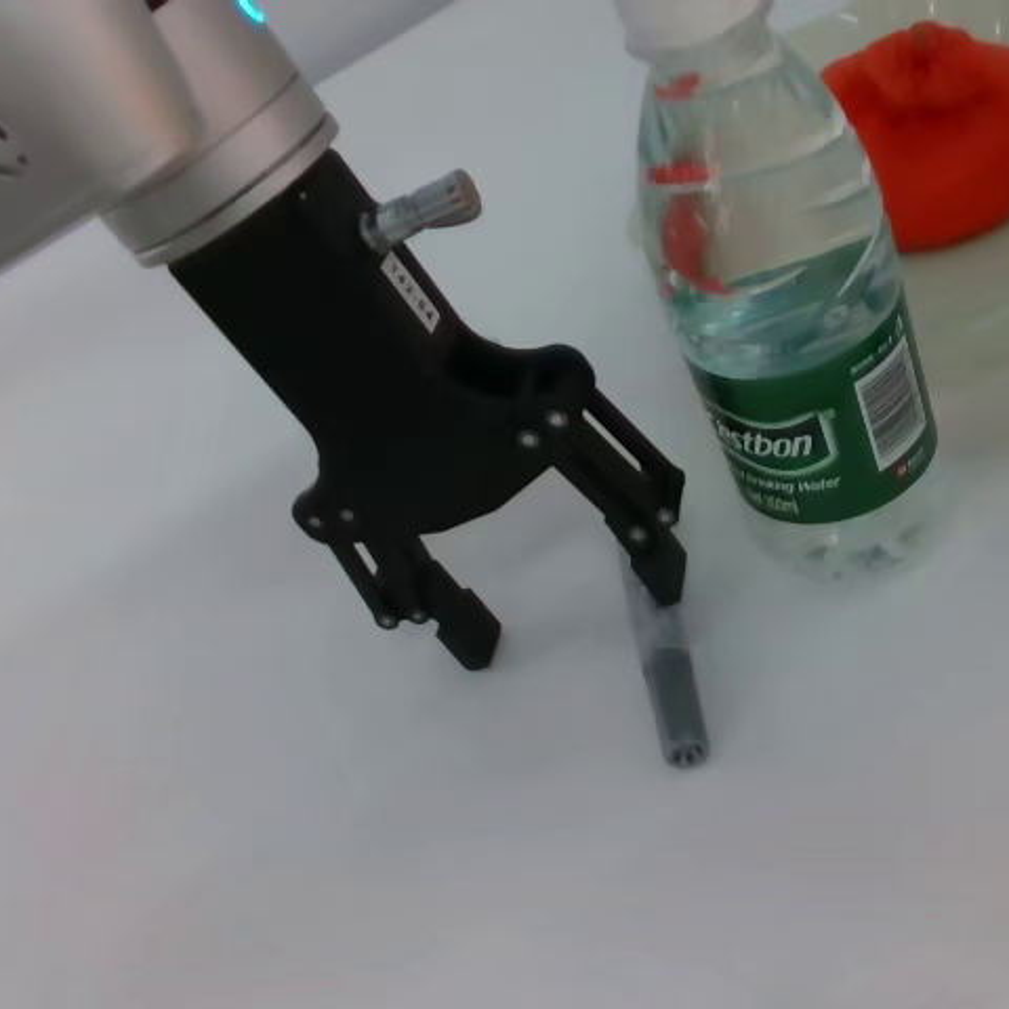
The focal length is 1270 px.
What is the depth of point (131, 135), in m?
0.23
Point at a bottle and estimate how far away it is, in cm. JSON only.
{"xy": [793, 316], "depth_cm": 28.8}
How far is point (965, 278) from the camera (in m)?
0.42
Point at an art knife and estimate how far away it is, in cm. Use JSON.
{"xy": [667, 669], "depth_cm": 34.1}
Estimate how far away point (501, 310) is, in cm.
50.7
